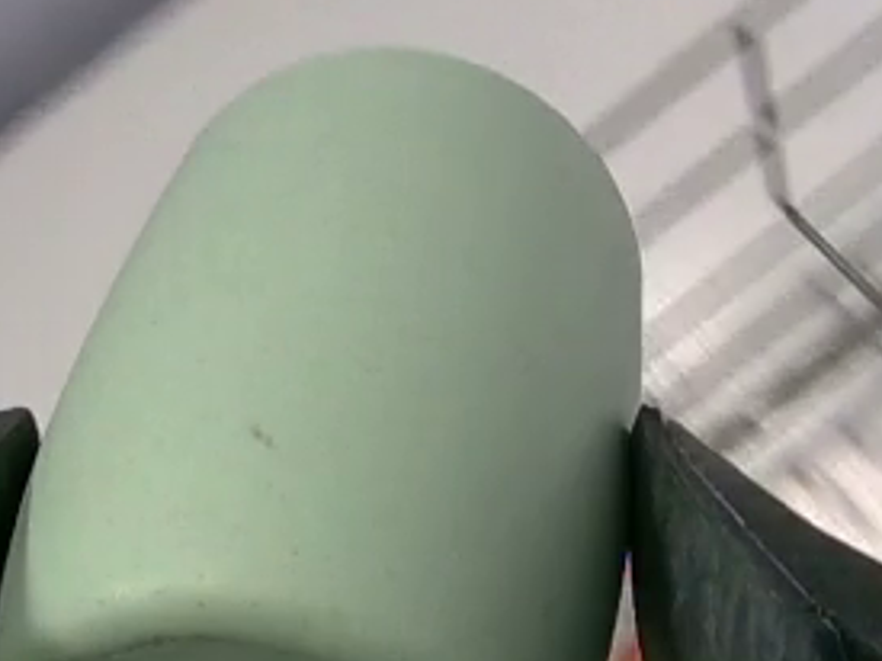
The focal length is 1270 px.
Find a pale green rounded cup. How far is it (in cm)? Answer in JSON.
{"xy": [303, 630], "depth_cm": 9.7}
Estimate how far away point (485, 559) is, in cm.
10.8
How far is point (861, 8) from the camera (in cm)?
56.4
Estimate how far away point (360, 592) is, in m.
0.100
